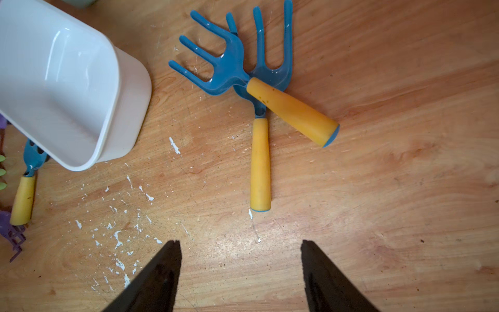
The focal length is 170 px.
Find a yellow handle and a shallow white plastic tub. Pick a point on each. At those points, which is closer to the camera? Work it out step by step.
Yellow handle: at (305, 119), depth ~ 16.7 cm
Shallow white plastic tub: at (75, 87), depth ~ 30.5 cm
Compare the depths: 16.7 < 30.5
Closer to the camera: yellow handle
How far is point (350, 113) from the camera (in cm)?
19.1
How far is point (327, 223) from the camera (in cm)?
20.5
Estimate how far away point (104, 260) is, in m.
0.313
